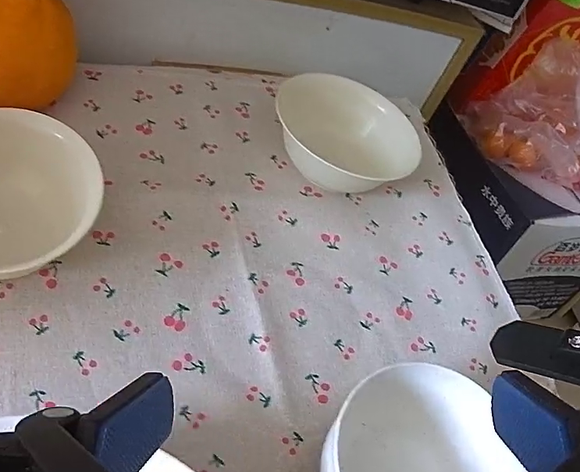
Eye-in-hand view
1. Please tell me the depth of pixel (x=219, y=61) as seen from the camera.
Around 490 millimeters.
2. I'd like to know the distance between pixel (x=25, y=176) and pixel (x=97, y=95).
Around 110 millimeters.
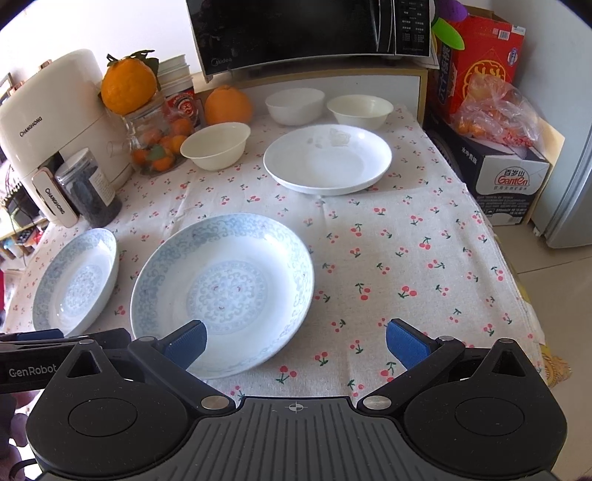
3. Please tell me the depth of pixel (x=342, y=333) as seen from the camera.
Around 221 millimeters.
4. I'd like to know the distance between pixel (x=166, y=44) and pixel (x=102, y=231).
Around 494 millimeters.
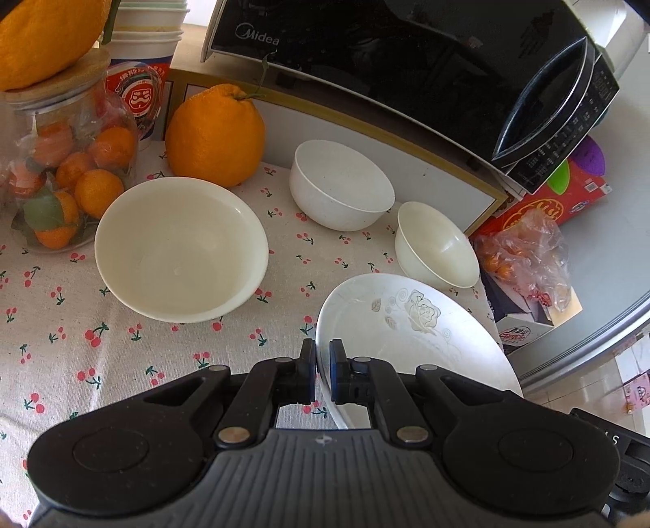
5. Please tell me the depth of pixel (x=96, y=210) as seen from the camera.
Around 172 millimeters.
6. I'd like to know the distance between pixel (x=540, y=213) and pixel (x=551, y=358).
Around 381 millimeters.
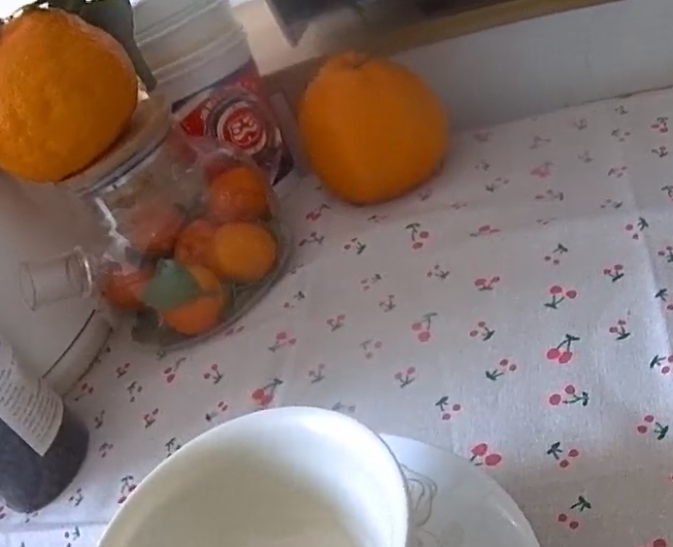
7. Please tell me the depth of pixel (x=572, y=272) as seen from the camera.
Around 353 millimeters.
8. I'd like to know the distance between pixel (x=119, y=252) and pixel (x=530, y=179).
Around 249 millimeters.
